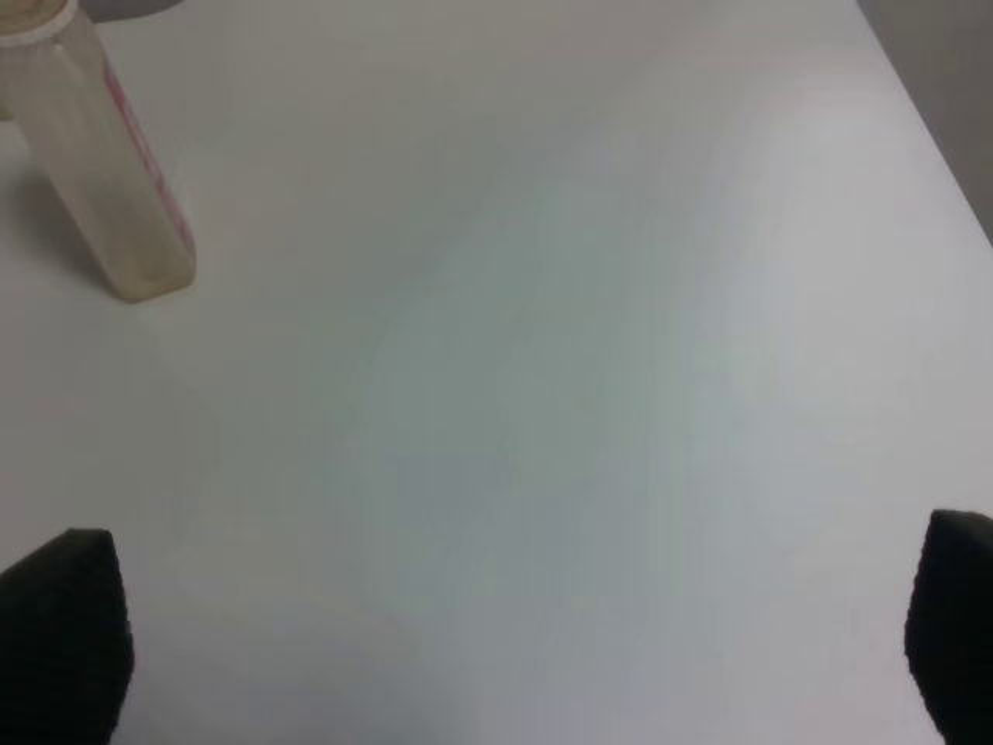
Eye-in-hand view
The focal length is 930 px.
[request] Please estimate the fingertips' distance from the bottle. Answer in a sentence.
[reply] The bottle is located 33 cm from the end effector's fingertips.
